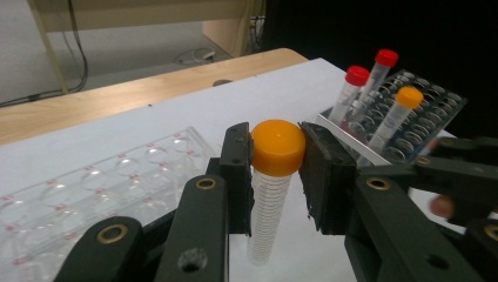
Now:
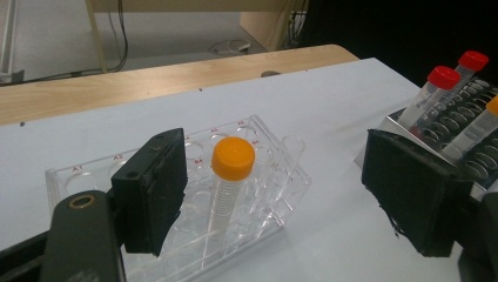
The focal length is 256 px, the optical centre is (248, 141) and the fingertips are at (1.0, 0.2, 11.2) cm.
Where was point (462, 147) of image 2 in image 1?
[383, 136]
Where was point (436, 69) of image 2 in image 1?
[350, 70]
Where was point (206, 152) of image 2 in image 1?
[142, 166]
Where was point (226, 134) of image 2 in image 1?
[163, 148]
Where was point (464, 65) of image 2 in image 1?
[380, 62]
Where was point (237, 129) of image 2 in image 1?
[175, 142]
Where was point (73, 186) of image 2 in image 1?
[3, 215]
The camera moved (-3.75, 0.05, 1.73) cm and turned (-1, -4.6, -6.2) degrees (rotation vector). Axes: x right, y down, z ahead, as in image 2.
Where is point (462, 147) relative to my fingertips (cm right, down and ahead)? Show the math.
In image 1: (383, 136)
Lens distortion: small
Corrected for the turn = (383, 136) rotated by (1, 4.6, 6.2) degrees = (410, 148)
Disparity in x = 410 - 462 = -52 px
Pixels from centre = 410 - 248 = 162 px
Depth = (focal length · move right - pixels from centre · move ahead) / disparity = (256 · (-3.75) - 162 · 1.73) / (-52) = (-960 - 280.26) / (-52) = -1240.26 / (-52) = 23.9 cm
Right of the camera ≈ 20.2 cm
Down from the camera ≈ 0.6 cm
Offset = (right, down, depth) - fingertips = (20.2, 0.6, 23.9) - (1.0, 0.2, 11.2) = (19.2, 0.4, 12.7) cm
Would the fingertips close on that exact spot? no
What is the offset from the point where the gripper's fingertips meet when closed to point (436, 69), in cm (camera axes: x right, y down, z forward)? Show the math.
In image 1: (350, 70)
Lens distortion: small
Corrected for the turn = (350, 70) rotated by (1, 4.6, 6.2) degrees = (383, 75)
Disparity in x = 383 - 436 = -53 px
Pixels from centre = 383 - 248 = 135 px
Depth = (focal length · move right - pixels from centre · move ahead) / disparity = (256 · (-3.75) - 135 · 1.73) / (-53) = (-960 - 233.55) / (-53) = -1193.55 / (-53) = 22.5 cm
Right of the camera ≈ 16.7 cm
Down from the camera ≈ -6.3 cm
Offset = (right, down, depth) - fingertips = (16.7, -6.3, 22.5) - (1.0, 0.2, 11.2) = (15.7, -6.5, 11.3) cm
Would the fingertips close on that exact spot? no
